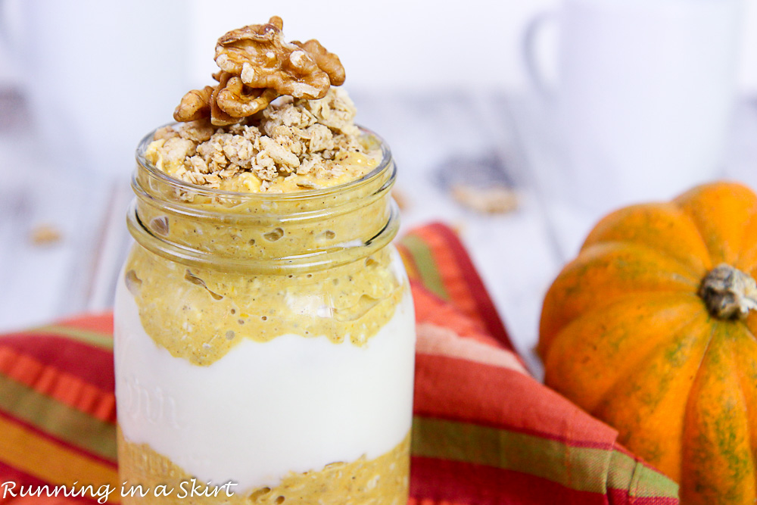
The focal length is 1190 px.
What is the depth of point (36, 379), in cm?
40.5
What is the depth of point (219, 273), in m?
0.303
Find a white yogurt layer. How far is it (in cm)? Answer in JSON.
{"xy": [265, 400], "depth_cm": 30.7}
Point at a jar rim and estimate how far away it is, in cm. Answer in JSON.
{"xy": [263, 216], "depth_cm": 29.3}
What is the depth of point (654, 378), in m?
0.364
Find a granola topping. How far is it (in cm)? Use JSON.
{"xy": [270, 147], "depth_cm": 30.0}
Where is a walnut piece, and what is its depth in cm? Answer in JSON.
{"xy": [260, 75], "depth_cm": 30.4}
